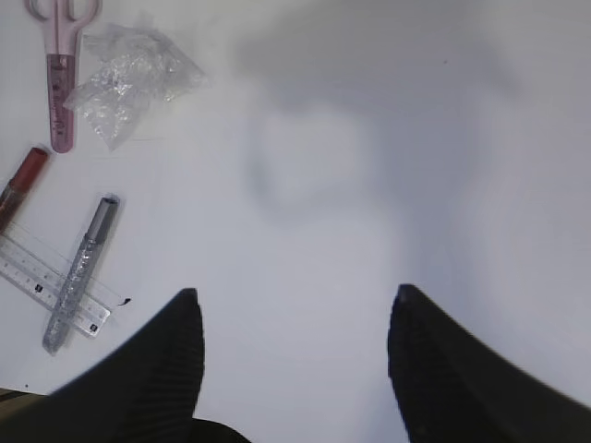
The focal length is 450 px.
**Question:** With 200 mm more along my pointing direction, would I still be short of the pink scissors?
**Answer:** yep

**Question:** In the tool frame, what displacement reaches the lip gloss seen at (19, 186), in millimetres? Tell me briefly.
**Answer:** It's 194 mm left, 53 mm down and 213 mm forward.

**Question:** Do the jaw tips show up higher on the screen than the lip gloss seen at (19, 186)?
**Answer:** Nope.

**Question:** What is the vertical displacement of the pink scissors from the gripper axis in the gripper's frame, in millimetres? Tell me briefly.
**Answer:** 53 mm up in the tool frame.

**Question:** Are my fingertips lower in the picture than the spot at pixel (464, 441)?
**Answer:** Nope.

